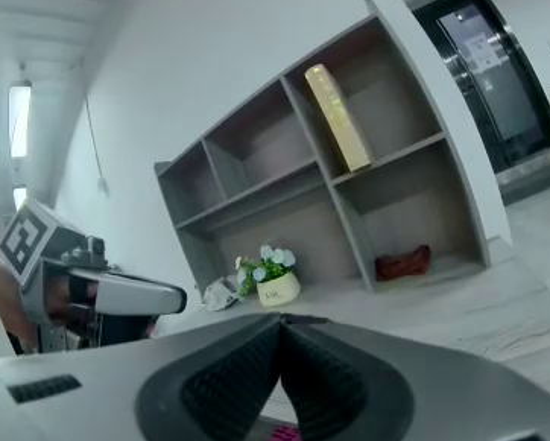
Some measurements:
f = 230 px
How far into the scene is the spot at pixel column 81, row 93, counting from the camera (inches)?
61 in

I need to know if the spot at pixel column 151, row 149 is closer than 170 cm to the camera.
yes

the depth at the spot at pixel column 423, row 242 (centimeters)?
53 cm

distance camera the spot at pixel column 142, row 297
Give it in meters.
0.18 m

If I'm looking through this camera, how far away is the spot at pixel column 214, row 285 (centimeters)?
83 cm

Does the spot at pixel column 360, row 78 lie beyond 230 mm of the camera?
yes

